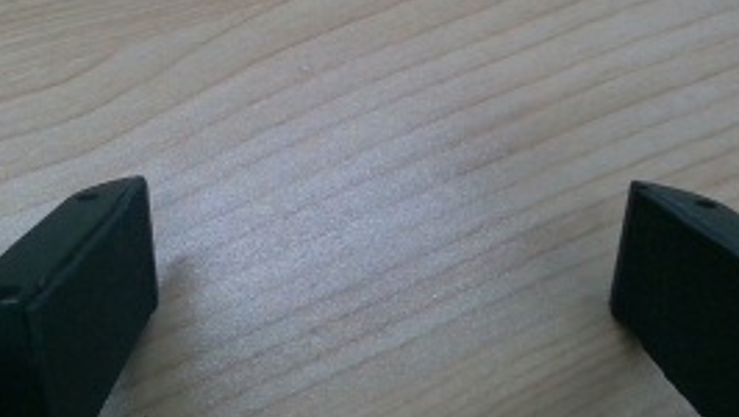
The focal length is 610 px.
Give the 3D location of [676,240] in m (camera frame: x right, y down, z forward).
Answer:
(0.040, 0.004, 0.083)

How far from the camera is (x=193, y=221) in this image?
0.108 metres

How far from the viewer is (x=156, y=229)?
108mm

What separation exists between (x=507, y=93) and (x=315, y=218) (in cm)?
4.8

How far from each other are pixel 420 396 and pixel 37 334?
6.0 centimetres

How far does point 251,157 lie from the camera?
0.377ft

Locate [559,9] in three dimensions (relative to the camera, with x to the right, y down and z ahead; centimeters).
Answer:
(4.2, -4.5, 13.7)

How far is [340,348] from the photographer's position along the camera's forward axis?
10.1 cm

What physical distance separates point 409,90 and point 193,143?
4.5 centimetres

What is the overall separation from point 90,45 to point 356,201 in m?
0.067

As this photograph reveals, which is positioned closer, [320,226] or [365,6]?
[320,226]

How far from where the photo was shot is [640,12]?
0.452ft

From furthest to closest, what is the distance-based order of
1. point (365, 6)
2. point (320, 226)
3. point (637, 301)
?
point (365, 6)
point (320, 226)
point (637, 301)

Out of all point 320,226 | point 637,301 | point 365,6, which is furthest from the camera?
point 365,6

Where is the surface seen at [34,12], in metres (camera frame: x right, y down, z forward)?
(-0.074, -0.043, 0.126)

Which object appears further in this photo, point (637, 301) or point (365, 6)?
point (365, 6)

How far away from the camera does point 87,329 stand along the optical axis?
6.8cm

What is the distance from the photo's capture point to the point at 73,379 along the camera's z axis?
6.5 centimetres

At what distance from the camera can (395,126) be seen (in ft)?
0.395

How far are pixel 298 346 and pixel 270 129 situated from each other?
0.141 feet

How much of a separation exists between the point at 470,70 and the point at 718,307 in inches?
2.70

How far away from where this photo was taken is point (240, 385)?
97 millimetres
